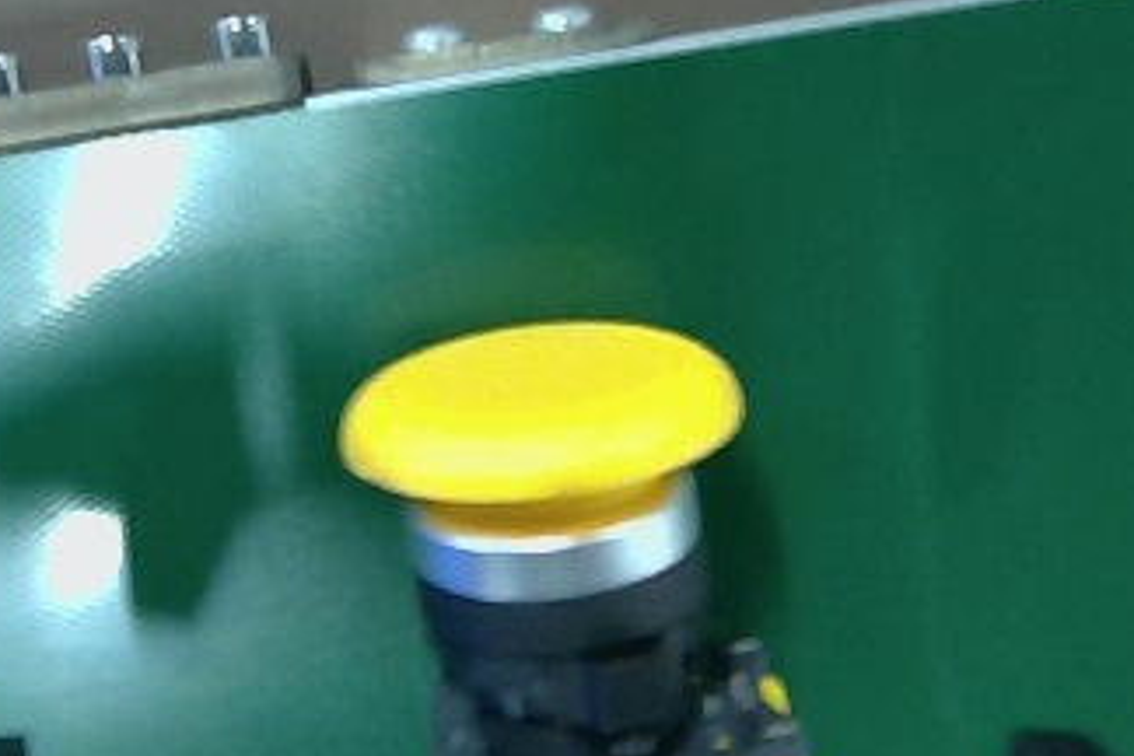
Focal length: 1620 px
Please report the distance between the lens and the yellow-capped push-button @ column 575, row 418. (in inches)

6.6 inches

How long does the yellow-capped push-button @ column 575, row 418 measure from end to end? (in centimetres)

4.3 centimetres

